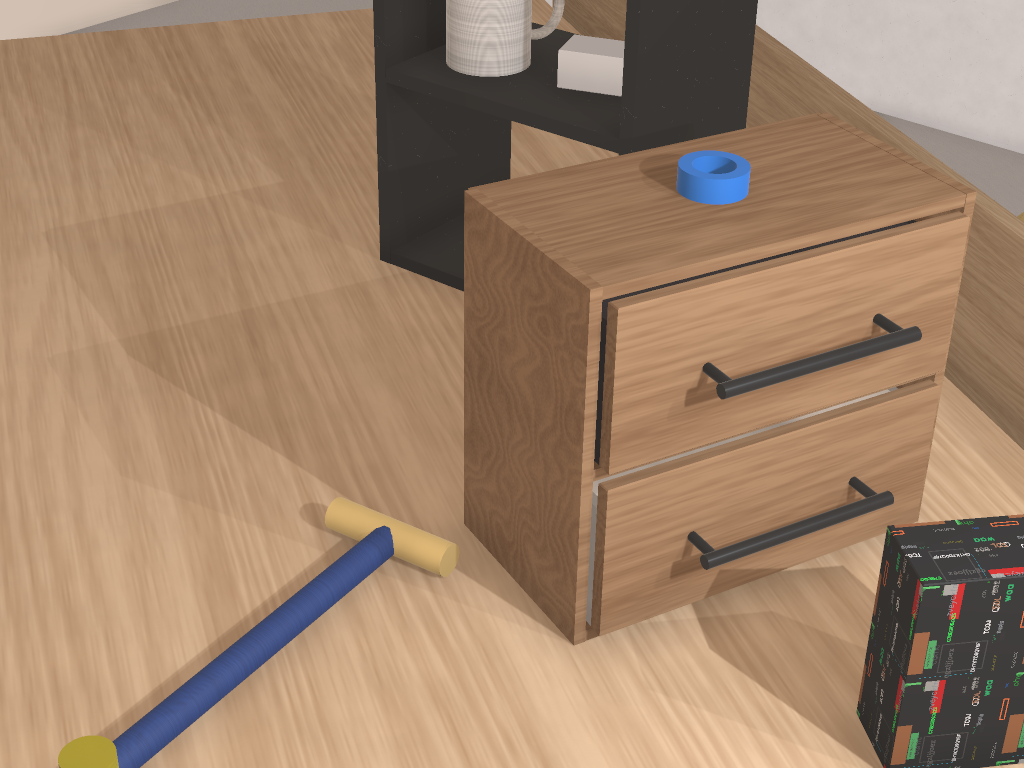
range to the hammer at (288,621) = 116.3 cm.
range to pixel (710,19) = 147.5 cm.
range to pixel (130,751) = 104.9 cm.
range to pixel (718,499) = 116.7 cm.
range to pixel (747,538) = 120.4 cm.
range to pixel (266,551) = 127.0 cm.
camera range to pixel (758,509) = 119.4 cm.
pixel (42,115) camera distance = 202.5 cm.
